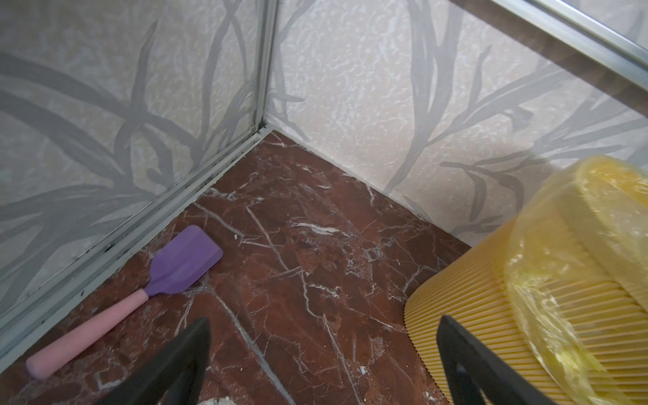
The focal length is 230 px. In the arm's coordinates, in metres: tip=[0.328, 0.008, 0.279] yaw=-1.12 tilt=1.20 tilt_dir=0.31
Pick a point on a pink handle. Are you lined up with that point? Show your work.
Pink handle: pixel (75, 339)
Going straight down, the gripper lands at: (249, 385)
Gap right in the picture: about -0.191 m
Gap up in the picture: about 0.033 m
Picture right, in the arm's axes = (cos(yaw), sin(yaw)) = (cos(-1.12), sin(-1.12)) = (0.436, -0.900)
Picture up, in the arm's axes = (-sin(yaw), cos(yaw)) = (0.900, 0.436)
Move = gap right * picture right + gap up * picture up = -0.191 * (0.436, -0.900) + 0.033 * (0.900, 0.436) = (-0.054, 0.186) m
Goal = tip + move = (0.328, 0.008) + (-0.054, 0.186) = (0.274, 0.194) m
Length of the move = sqrt((-0.054)^2 + 0.186^2) = 0.194 m
Lined up (within 0.02 m)? 0.194 >= 0.02, so no
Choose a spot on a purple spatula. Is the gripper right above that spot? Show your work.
Purple spatula: pixel (183, 260)
Going straight down, the gripper lands at: (249, 385)
Gap right in the picture: about -0.120 m
Gap up in the picture: about 0.133 m
Picture right, in the arm's axes = (cos(yaw), sin(yaw)) = (cos(-1.12), sin(-1.12)) = (0.436, -0.900)
Picture up, in the arm's axes = (-sin(yaw), cos(yaw)) = (0.900, 0.436)
Move = gap right * picture right + gap up * picture up = -0.120 * (0.436, -0.900) + 0.133 * (0.900, 0.436) = (0.067, 0.166) m
Goal = tip + move = (0.328, 0.008) + (0.067, 0.166) = (0.395, 0.174) m
Length of the move = sqrt(0.067^2 + 0.166^2) = 0.179 m
Lined up (within 0.02 m)? 0.179 >= 0.02, so no
